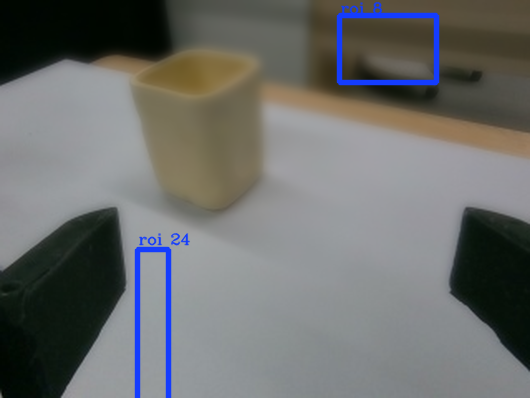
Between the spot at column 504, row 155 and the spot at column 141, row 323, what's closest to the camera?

The spot at column 141, row 323.

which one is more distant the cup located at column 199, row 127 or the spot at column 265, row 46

The spot at column 265, row 46.

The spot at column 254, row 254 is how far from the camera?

27.3 cm.

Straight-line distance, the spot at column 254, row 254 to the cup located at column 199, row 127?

10.2 cm.

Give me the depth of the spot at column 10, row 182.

35.5 cm.

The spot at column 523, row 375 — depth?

20.1 cm.

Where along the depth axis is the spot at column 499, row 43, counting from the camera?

118.4 cm.

